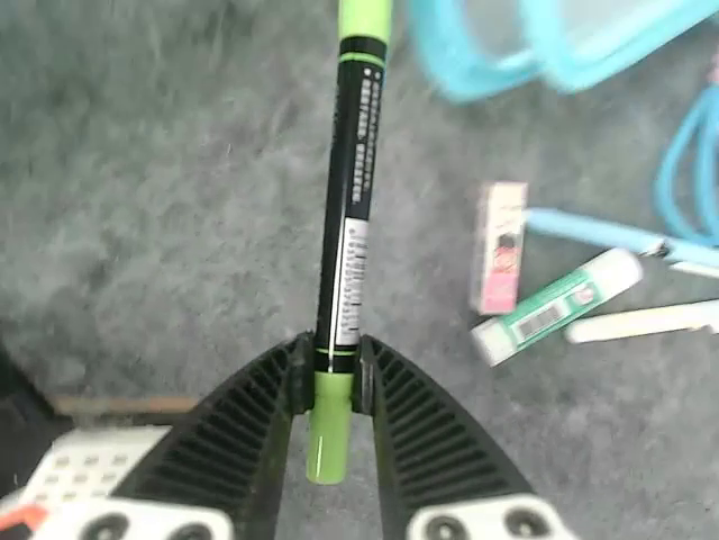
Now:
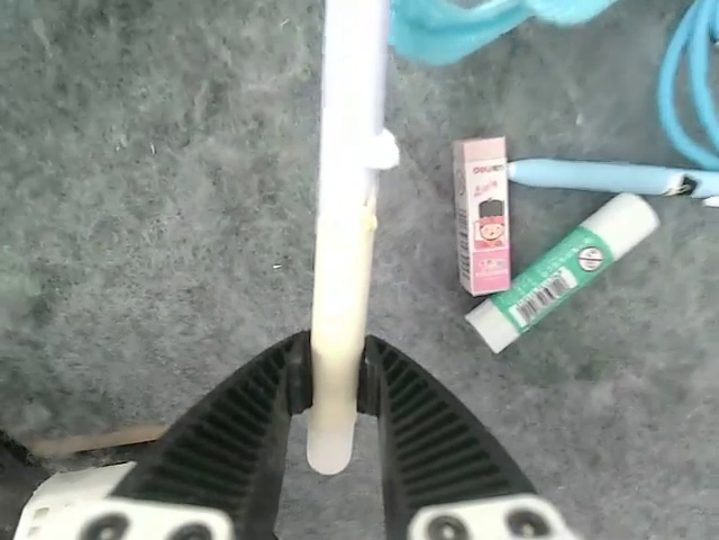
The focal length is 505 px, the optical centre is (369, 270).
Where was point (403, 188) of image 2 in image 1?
[433, 215]
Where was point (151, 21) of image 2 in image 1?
[247, 48]
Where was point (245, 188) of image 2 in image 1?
[304, 194]
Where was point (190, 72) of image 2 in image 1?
[274, 93]
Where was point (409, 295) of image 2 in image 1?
[424, 307]
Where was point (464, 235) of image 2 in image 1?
[481, 261]
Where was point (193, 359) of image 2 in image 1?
[226, 339]
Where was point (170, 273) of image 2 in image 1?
[221, 259]
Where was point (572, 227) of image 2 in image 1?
[572, 269]
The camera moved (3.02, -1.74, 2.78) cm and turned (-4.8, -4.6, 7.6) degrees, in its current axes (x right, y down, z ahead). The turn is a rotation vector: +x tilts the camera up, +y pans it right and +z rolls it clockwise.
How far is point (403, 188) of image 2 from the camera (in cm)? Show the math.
In image 1: (433, 215)
Lens distortion: small
Without the rotation = (433, 215) rotated by (4.8, 4.6, -7.6) degrees = (465, 160)
Parallax in x = 465 − 403 = 62 px
Pixels from centre = 465 − 369 = 96 px
Depth = (focal length × move right − pixels from centre × move ahead) ÷ parallax = (505 × 3.02 − 96 × 2.78) ÷ 62 = (1525.1 − 266.88) ÷ 62 = 1258.22 ÷ 62 = 20.3 cm
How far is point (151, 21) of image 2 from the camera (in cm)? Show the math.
In image 1: (247, 48)
Lens distortion: small
Without the rotation = (247, 48) rotated by (4.8, 4.6, -7.6) degrees = (254, 16)
Parallax in x = 254 − 151 = 103 px
Pixels from centre = 254 − 369 = -115 px
Depth = (focal length × move right − pixels from centre × move ahead) ÷ parallax = (505 × 3.02 − (-115) × 2.78) ÷ 103 = (1525.1 − (-319.7)) ÷ 103 = 1844.8 ÷ 103 = 17.9 cm
